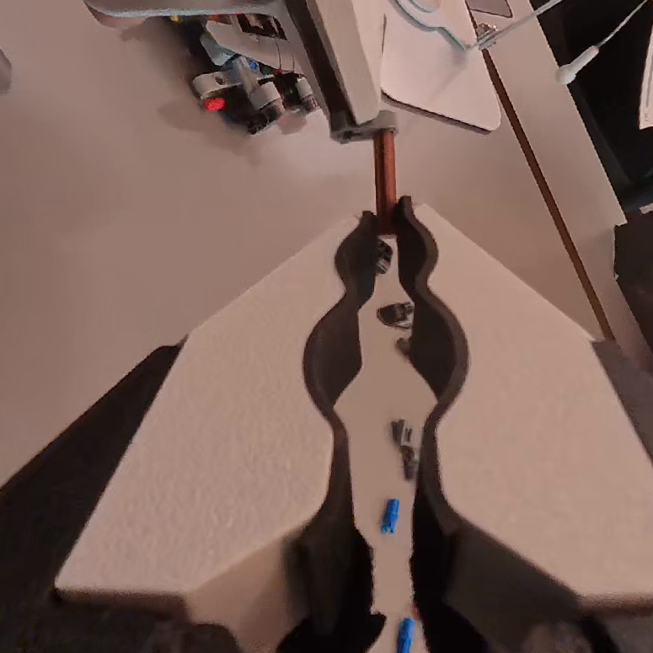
The estimated depth of the surface at (534,74) from the camera is 61.1 cm.
Looking at the brown axle at (384,168) and the surface at (503,562), the camera sits closer to the surface at (503,562).
The real-world distance between the brown axle at (384,168) and the surface at (321,585) is approximately 9.2 cm.
From the surface at (586,605) to the surface at (588,521) it is 0.9 cm.
The nearer to the camera, of the surface at (602,76) and the surface at (321,585), is the surface at (321,585).
